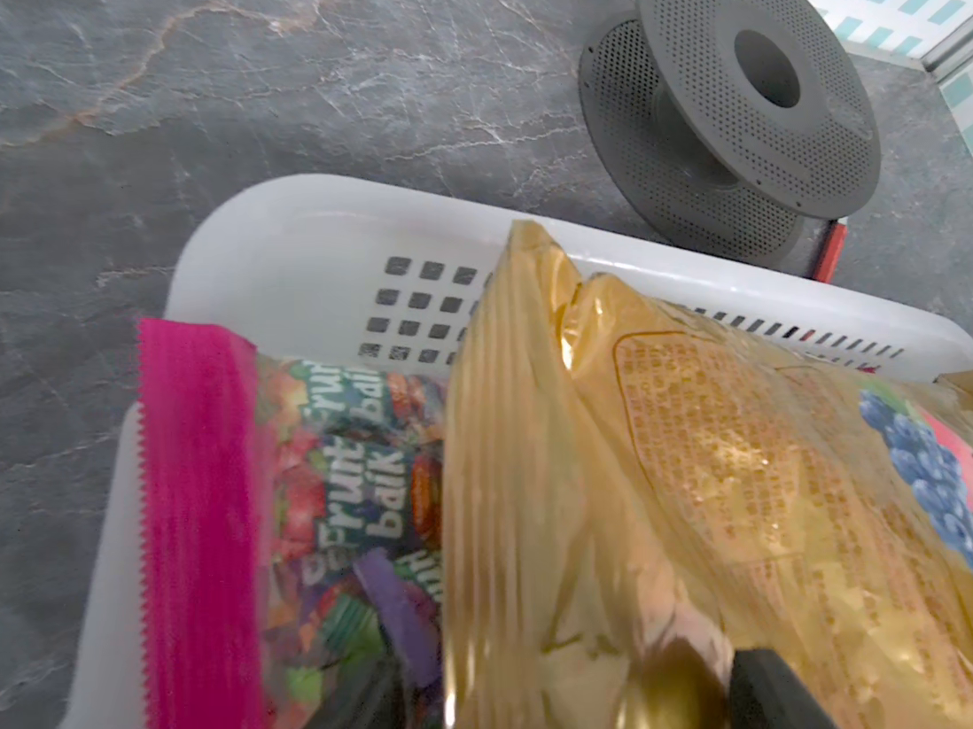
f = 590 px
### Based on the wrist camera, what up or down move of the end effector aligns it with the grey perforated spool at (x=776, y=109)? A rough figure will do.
Up: 5 cm.

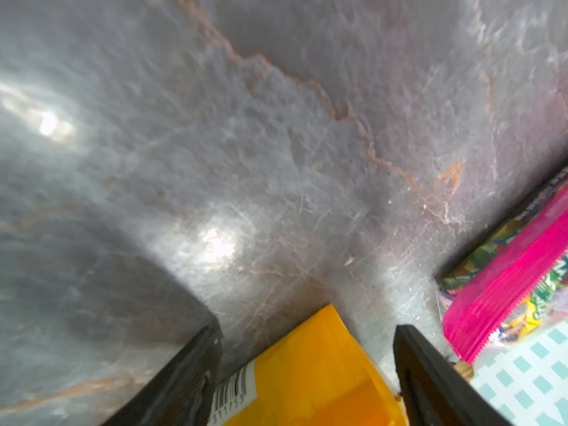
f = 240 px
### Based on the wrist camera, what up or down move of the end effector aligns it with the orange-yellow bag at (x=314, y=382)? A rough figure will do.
Down: 1 cm.

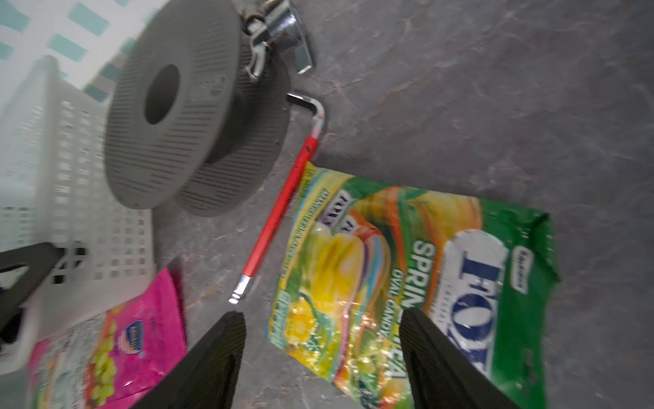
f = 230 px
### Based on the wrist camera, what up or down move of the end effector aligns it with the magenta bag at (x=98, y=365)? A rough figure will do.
Down: 17 cm.

